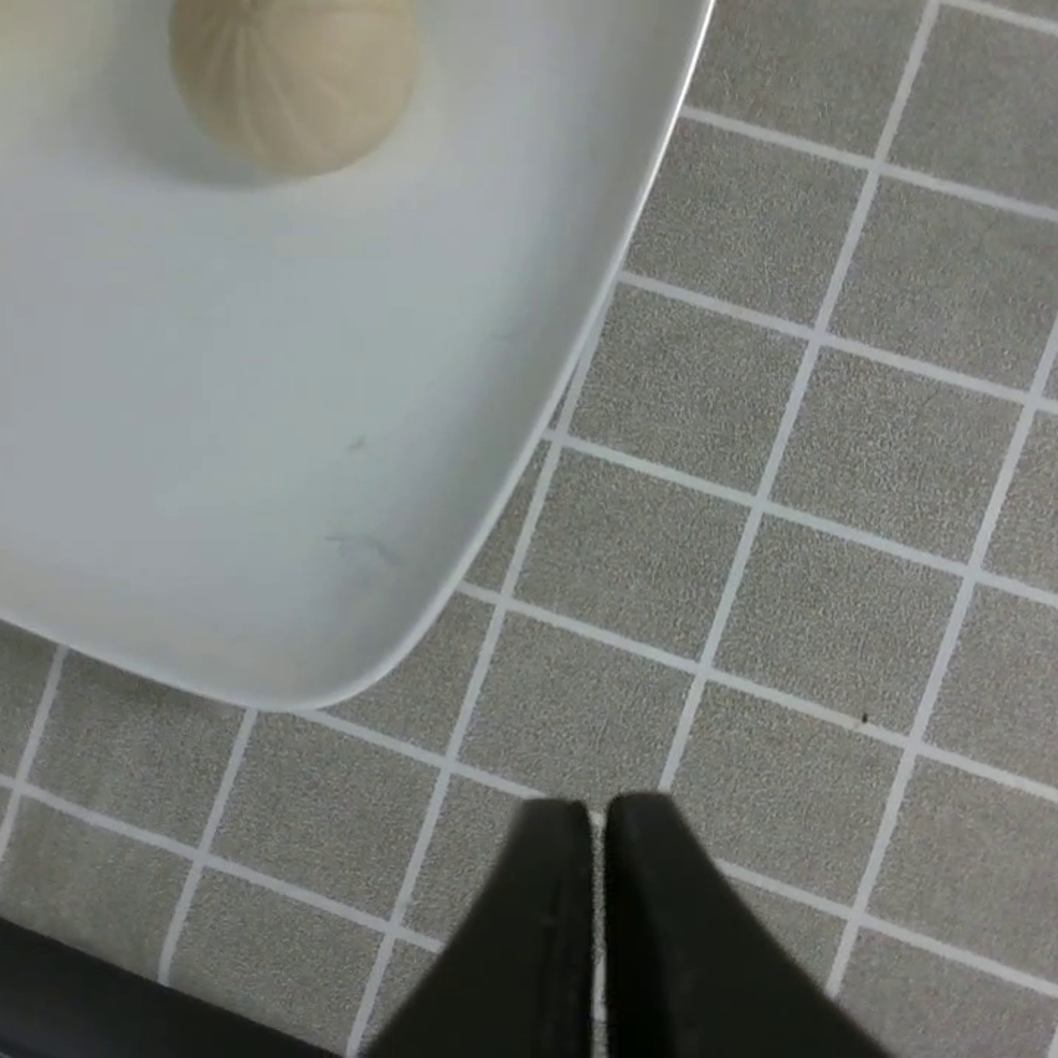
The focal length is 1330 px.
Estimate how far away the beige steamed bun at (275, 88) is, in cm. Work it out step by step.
Real size ~ 5.0 cm
Opposite edges: (178, 88), (413, 88)
Size in the image = 413 - 178 = 235 px
Distance = focal length * real size / size in the image = 1330 * 5.0 / 235 = 28.3 cm
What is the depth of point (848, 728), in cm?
30.6
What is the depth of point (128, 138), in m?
0.319
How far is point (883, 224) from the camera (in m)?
0.307
